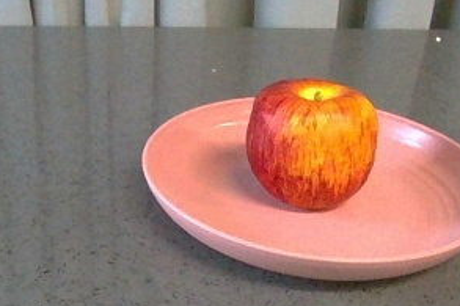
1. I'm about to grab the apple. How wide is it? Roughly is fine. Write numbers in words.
Seven centimetres.
